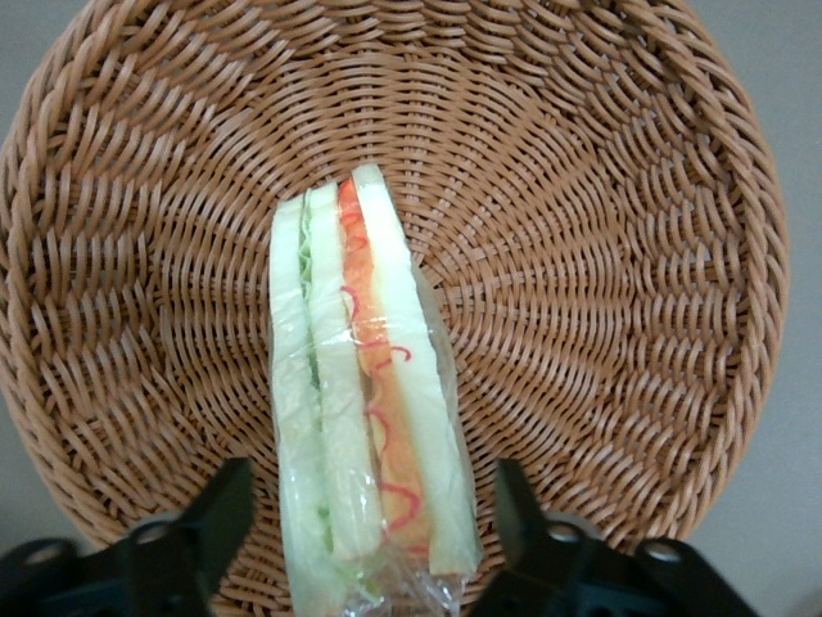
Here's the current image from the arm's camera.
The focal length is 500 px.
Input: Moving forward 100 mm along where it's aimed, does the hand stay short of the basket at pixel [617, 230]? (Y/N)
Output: N.
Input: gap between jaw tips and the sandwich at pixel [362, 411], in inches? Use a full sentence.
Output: The distance separating the sandwich at pixel [362, 411] from the fingertips is 1.4 in.
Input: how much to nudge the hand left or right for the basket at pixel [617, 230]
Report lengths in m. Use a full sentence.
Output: Measured sideways from the fingers, the position of the basket at pixel [617, 230] is 0.104 m to the right.
